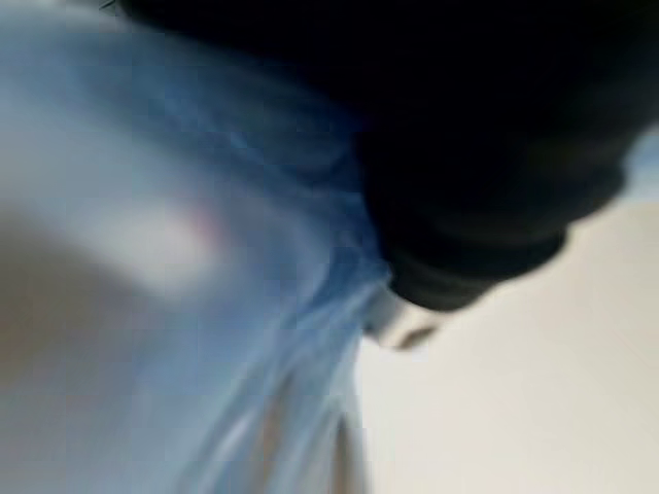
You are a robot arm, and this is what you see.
distance from camera to the point at (49, 212)?
(1) 6 centimetres
(2) 4 centimetres
1
Measure the point at (217, 138) to the point at (255, 457), straight line.
(1) 12 centimetres
(2) 7 centimetres
1
What depth does the camera see the point at (255, 457) at?
(1) 13 centimetres
(2) 21 centimetres
1
